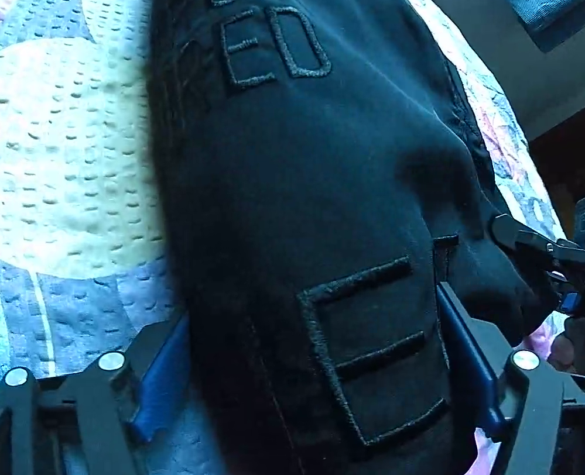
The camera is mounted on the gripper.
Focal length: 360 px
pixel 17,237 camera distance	9 cm
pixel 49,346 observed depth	8 cm
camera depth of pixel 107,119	12 cm
